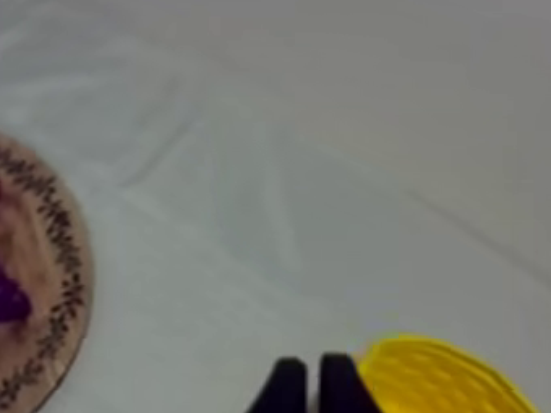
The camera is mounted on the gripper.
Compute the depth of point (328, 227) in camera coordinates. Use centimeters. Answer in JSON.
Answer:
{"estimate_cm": 57}
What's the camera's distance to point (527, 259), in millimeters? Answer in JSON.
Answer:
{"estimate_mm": 607}
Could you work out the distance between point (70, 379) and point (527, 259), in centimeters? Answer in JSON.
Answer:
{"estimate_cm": 45}
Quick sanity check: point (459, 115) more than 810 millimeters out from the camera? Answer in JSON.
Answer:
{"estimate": false}
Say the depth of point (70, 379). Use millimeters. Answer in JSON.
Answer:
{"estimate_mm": 437}
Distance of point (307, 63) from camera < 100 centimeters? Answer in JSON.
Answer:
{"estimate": true}
